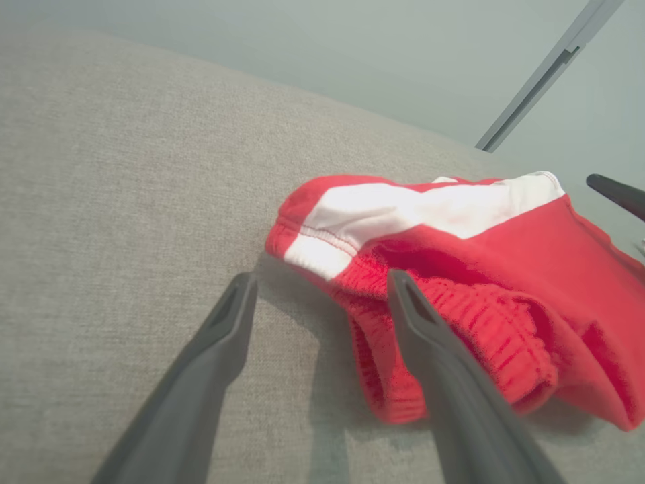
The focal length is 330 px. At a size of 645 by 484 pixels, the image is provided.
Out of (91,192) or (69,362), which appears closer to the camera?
(69,362)

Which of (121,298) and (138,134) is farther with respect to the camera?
(138,134)

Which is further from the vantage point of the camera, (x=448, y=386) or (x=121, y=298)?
(x=121, y=298)

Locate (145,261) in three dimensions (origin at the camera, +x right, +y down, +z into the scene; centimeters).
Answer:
(-7.3, 0.8, 13.7)

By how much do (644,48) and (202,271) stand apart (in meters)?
1.024

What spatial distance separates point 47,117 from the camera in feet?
0.564

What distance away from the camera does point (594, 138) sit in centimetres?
84.3

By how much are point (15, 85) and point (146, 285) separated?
15.5cm

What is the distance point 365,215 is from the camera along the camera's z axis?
12.4 centimetres

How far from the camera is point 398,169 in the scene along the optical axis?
0.272 m

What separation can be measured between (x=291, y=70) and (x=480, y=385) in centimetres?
68.0

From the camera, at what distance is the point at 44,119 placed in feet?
0.560

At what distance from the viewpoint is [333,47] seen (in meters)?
0.616

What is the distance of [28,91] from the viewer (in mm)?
181

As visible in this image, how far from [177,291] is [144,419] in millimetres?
79

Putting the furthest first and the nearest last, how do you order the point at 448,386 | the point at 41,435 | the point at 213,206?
1. the point at 213,206
2. the point at 41,435
3. the point at 448,386

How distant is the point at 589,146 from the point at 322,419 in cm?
107.7

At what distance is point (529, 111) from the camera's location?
766 mm

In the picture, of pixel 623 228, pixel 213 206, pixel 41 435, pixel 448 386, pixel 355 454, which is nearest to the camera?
pixel 448 386

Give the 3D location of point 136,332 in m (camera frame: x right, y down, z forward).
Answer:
(-0.067, 0.033, 0.118)

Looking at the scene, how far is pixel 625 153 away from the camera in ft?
2.905

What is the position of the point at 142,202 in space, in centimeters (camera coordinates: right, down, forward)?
(-8.5, -1.9, 15.6)

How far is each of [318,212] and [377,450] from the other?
0.310ft
